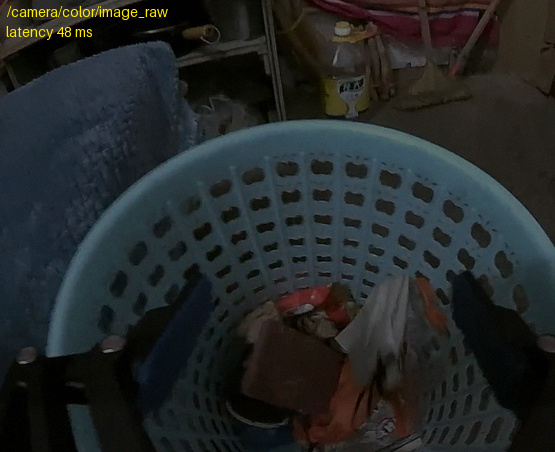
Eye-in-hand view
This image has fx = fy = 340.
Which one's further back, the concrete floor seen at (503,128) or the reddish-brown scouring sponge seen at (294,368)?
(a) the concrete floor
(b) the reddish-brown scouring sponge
(a) the concrete floor
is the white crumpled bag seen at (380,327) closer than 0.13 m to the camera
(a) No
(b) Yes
(a) No
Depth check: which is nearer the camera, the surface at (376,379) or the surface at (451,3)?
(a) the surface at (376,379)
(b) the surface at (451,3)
(a) the surface at (376,379)
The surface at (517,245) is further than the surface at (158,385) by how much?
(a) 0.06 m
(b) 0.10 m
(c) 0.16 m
(a) 0.06 m
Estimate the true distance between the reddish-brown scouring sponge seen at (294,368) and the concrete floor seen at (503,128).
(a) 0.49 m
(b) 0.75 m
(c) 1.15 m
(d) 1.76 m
(c) 1.15 m
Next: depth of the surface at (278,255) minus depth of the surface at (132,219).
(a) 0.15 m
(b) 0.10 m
(b) 0.10 m
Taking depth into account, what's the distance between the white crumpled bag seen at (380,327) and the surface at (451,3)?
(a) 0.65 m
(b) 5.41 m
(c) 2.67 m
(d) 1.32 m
(d) 1.32 m
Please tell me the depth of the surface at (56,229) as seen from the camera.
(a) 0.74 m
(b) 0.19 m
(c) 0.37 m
(b) 0.19 m
